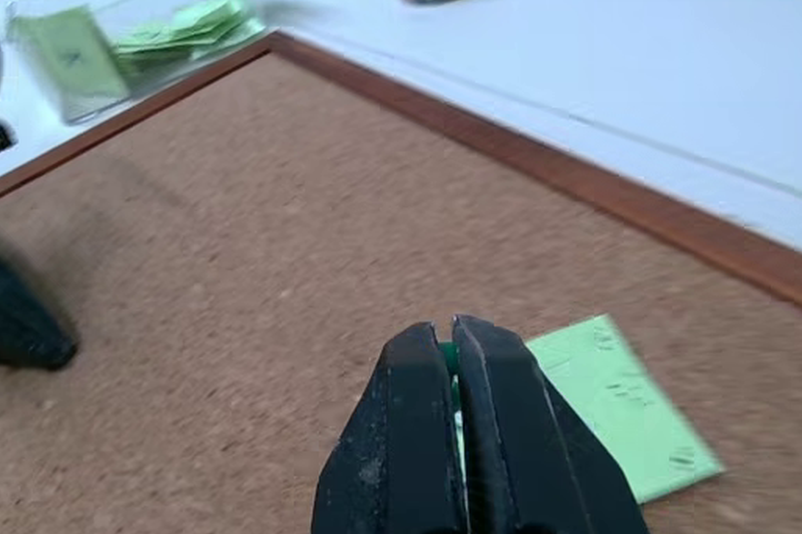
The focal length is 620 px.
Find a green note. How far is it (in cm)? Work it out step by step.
Location: (587, 358)
Endpoints: (566, 328), (682, 485)
Apparent span = √((682 - 566)² + (485 - 328)²) = 195 px
True span ≈ 5.1 cm
Depth = focal length × true span / apparent span = 620 × 5.1 / 195 = 16.2 cm
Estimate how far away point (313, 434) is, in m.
0.170
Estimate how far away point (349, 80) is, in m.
0.307
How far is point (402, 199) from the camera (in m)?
0.234
